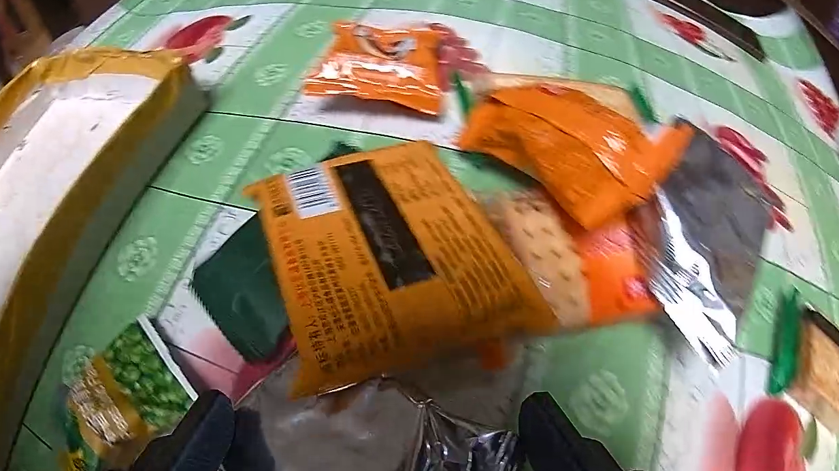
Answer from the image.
Which side should I shove the tray located at (43, 236) from, left or right, so it slides out of the frame across the more distant side edge? left
Looking from the camera, on which side of the barcoded packet located at (390, 257) would you fail to find the pea packet located at (118, 393), left or right? right
A vertical line sweeps across the photo from right to left. Which does it reach last, the barcoded packet located at (390, 257) or the pea packet located at (118, 393)? the pea packet
If a level laser beam moves upward across the image from its bottom, which of the barcoded packet located at (390, 257) or the pea packet located at (118, 393) does it cross first? the pea packet
If the tray located at (43, 236) were pushed to the left in the image, would it end up nearer the photo's centre? no
In standard image coordinates, where y grows downward, which of the pea packet located at (118, 393) or the barcoded packet located at (390, 257) has the smaller y value? the barcoded packet
